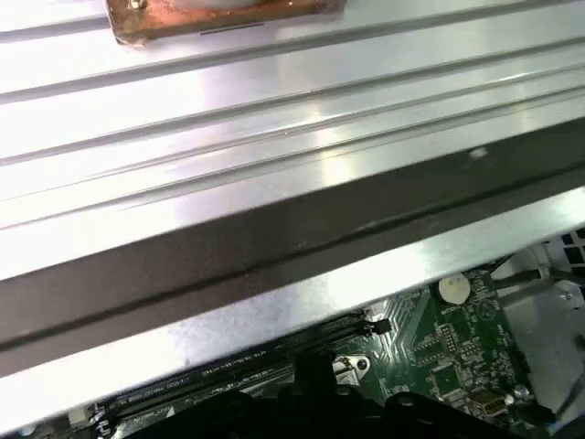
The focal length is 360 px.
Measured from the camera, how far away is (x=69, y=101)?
0.697 ft

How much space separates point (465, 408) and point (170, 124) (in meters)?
0.242

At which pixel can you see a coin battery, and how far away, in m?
[450, 289], 0.211 m

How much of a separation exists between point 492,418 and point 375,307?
10.0 centimetres

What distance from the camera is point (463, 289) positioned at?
212 mm

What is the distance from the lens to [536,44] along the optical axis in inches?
10.54

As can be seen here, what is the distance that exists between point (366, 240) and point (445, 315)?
0.185m

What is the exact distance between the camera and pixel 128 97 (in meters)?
0.219

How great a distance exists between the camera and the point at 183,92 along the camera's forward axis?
0.225 metres

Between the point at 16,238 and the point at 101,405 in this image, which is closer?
the point at 101,405

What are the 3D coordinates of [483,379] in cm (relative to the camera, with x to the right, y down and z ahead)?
(11.3, 9.1, 21.1)

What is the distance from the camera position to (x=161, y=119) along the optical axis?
220 millimetres

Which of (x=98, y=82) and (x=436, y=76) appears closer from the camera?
(x=98, y=82)

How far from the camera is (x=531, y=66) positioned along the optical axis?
0.264 metres

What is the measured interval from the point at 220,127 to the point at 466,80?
17.7cm

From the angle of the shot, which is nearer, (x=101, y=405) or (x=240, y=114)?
(x=101, y=405)

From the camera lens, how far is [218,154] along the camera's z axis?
0.729 feet

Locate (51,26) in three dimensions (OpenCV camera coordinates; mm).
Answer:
(-146, -121, 218)
